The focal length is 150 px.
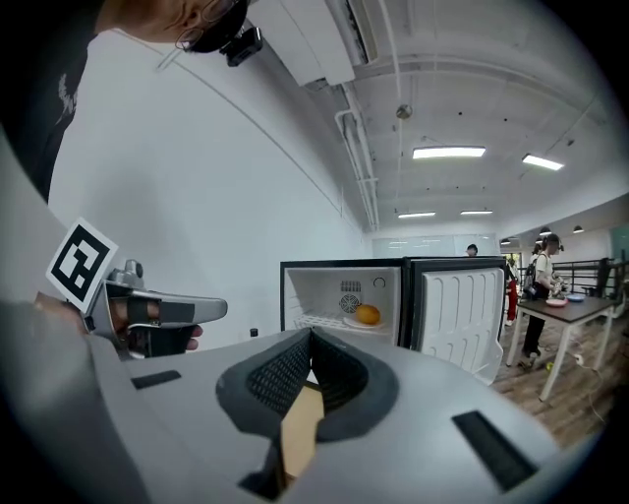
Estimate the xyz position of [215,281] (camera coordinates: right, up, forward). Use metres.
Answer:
(-0.410, -0.119, 0.541)

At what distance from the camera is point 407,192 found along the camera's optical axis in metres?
3.61

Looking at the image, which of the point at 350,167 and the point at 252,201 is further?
the point at 350,167

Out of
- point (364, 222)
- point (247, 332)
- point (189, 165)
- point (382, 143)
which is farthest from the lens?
point (364, 222)

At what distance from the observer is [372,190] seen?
2.67 meters

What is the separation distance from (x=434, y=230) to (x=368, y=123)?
3750 mm

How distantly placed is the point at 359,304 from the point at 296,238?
730 mm

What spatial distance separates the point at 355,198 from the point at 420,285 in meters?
3.42

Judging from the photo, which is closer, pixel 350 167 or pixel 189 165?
pixel 189 165

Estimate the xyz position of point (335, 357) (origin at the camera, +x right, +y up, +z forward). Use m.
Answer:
(0.013, -0.065, 0.080)

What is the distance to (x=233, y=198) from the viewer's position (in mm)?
632

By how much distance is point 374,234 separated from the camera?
4.80m

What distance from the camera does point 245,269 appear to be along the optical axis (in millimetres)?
686

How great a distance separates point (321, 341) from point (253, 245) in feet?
2.40

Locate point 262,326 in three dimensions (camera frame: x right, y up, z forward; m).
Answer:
(-0.291, -0.416, 0.756)

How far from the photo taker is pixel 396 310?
330mm

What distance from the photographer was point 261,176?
802 mm

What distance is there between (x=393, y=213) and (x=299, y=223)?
13.774 feet

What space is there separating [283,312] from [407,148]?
3287 millimetres

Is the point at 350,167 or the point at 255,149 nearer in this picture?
the point at 255,149

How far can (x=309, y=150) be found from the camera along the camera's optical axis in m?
1.37

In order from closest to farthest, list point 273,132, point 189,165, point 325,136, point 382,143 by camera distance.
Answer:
point 189,165 < point 273,132 < point 325,136 < point 382,143

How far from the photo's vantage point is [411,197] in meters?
3.83
